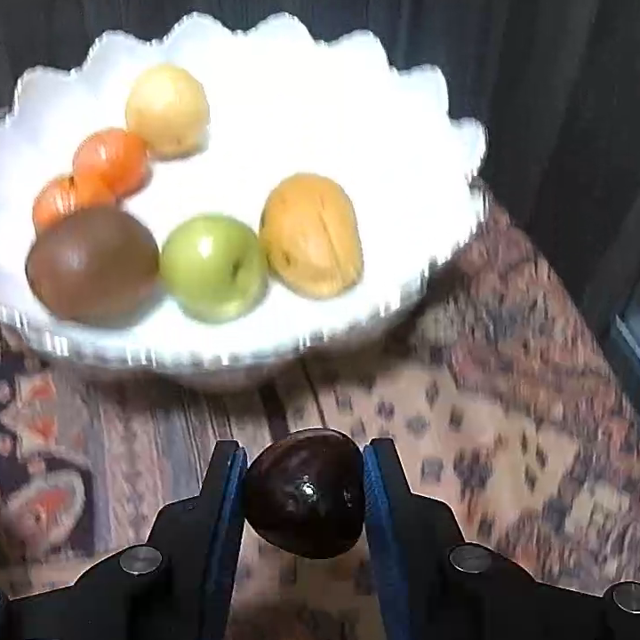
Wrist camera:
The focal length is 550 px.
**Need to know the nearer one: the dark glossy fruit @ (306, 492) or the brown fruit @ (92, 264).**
the dark glossy fruit

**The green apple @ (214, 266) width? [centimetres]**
4.8 cm

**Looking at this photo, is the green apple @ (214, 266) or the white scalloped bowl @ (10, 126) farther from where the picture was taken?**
the white scalloped bowl

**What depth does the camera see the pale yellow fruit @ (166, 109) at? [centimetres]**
30.8 cm

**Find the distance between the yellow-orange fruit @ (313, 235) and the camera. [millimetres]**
254 mm

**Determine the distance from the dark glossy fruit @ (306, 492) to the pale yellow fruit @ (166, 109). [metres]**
0.273 m

